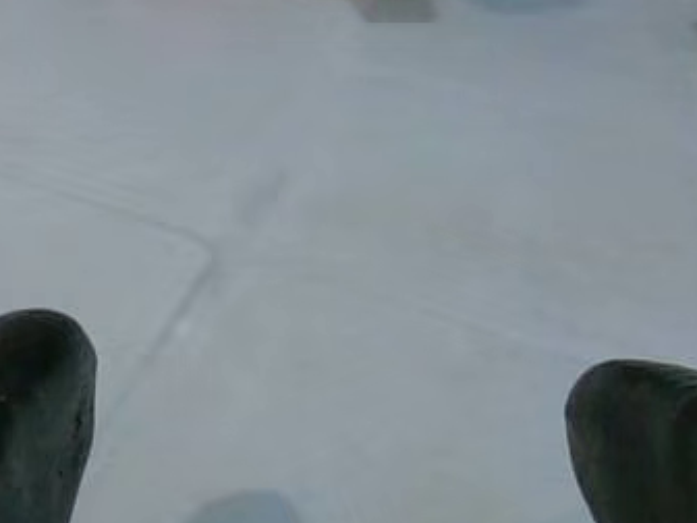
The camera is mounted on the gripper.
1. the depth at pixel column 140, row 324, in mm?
173 mm
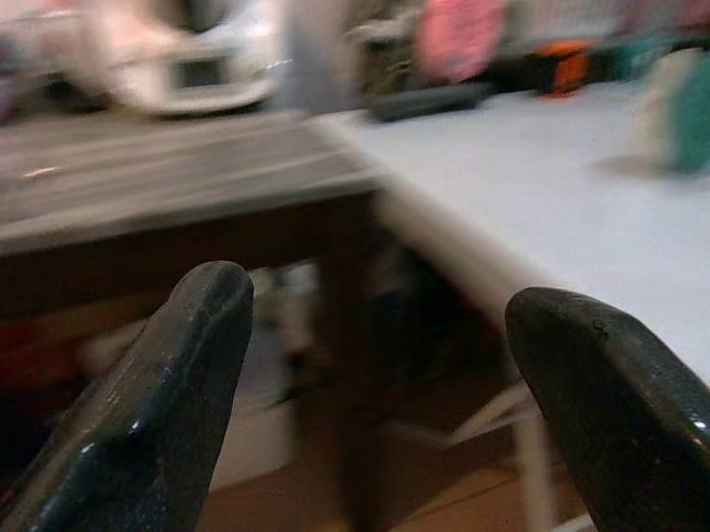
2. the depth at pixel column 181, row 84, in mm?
777 mm
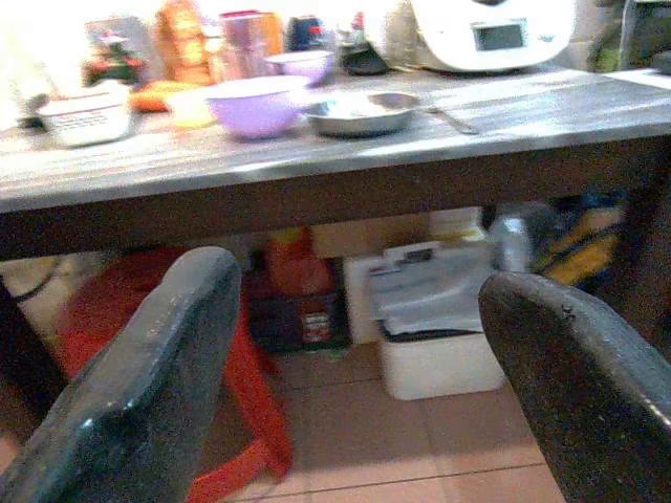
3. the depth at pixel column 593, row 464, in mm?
66 mm
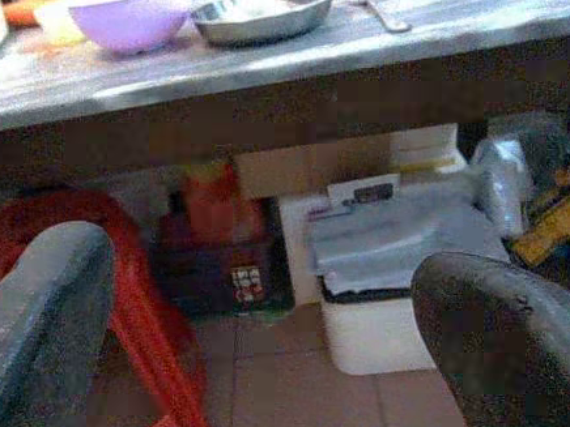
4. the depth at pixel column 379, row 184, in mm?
1026 mm
